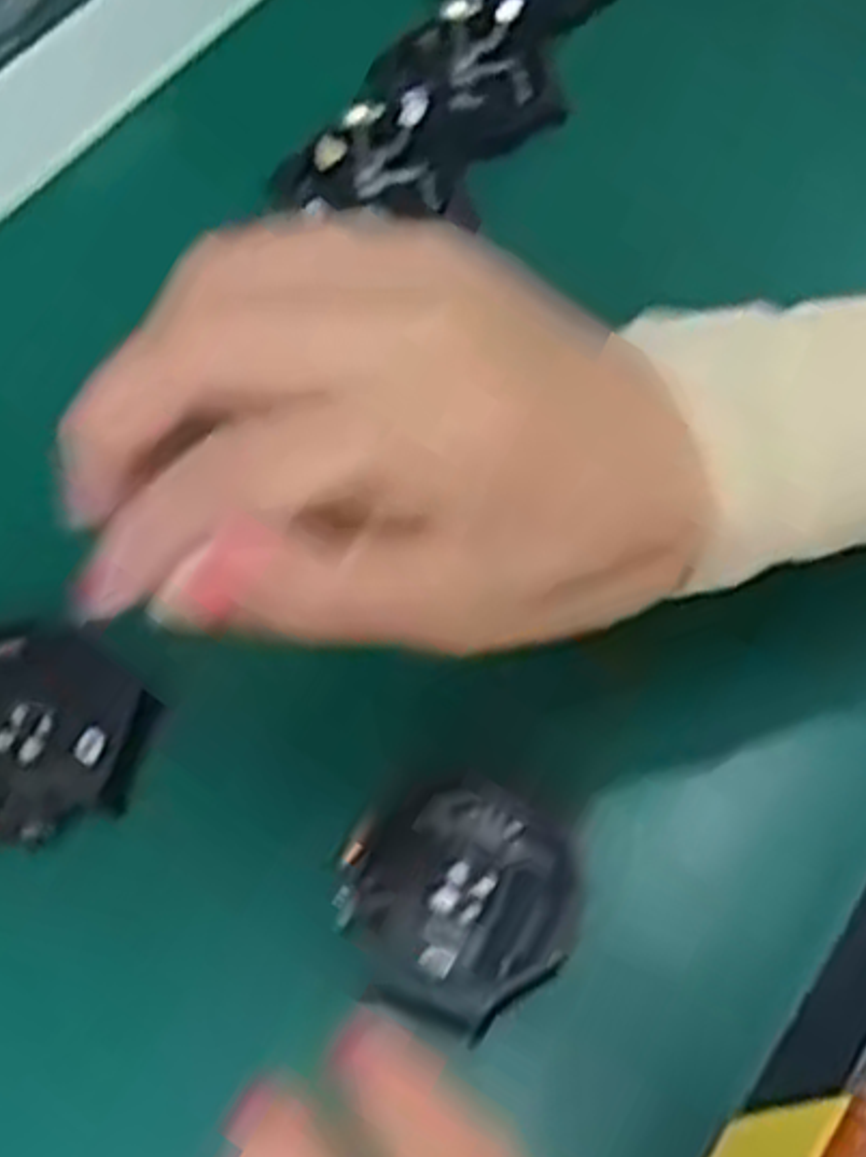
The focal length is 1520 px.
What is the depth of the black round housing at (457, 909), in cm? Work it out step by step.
Edges: (468, 779), (468, 1043)
True size ~ 5.6 cm
Apparent size = 1043 - 779 = 264 px
Depth = focal length * true size / apparent size = 1520 * 5.6 / 264 = 32.2 cm
